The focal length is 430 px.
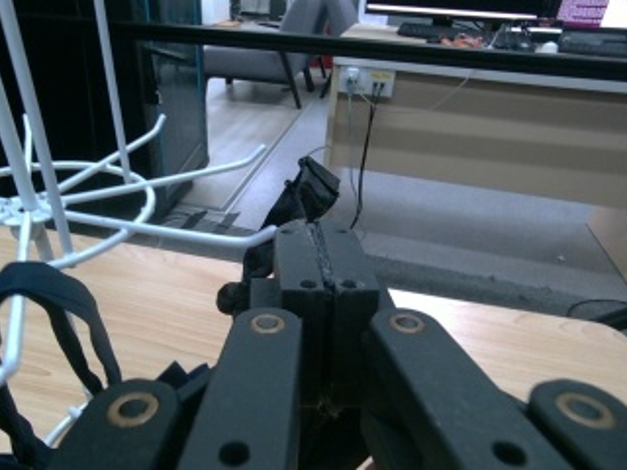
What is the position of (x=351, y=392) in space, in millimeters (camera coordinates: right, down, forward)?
(7, 31, 84)

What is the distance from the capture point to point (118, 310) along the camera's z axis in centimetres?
39.4

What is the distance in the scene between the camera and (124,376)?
1.095 feet

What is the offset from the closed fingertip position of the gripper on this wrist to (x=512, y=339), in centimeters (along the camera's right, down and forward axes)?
(18.5, 9.1, 29.9)

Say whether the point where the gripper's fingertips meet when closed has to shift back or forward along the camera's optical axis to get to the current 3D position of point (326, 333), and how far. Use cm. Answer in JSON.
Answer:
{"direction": "back", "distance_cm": 2.9}

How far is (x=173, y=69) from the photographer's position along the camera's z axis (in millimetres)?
1492

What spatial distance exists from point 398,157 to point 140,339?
122.2 cm

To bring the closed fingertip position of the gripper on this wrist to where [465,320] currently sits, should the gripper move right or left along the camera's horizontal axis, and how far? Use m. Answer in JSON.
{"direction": "right", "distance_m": 0.148}

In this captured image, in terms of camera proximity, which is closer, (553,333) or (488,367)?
(488,367)

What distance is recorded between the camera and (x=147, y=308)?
401mm

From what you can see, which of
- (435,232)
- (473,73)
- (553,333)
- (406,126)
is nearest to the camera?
(553,333)

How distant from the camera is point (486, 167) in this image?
56.23 inches

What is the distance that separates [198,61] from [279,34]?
96.2 cm

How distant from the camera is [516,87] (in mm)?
1277

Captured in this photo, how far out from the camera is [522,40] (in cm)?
141.1

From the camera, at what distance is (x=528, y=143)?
4.481 ft

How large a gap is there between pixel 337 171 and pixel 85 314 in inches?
56.07

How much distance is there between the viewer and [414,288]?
1.508 metres

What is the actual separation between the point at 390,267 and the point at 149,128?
0.988 m

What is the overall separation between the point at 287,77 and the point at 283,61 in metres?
0.110

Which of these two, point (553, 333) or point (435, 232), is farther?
point (435, 232)

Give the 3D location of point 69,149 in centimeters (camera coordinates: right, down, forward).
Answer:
(-75.8, -26.5, 125.8)

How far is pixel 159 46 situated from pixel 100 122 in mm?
322

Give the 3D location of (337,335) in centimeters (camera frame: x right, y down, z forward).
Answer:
(0.4, 1.9, 8.1)

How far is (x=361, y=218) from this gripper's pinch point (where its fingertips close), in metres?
1.773

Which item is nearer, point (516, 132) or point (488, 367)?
point (488, 367)

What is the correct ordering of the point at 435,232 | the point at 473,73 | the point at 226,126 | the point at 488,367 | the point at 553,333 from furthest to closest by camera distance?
the point at 226,126, the point at 435,232, the point at 473,73, the point at 553,333, the point at 488,367
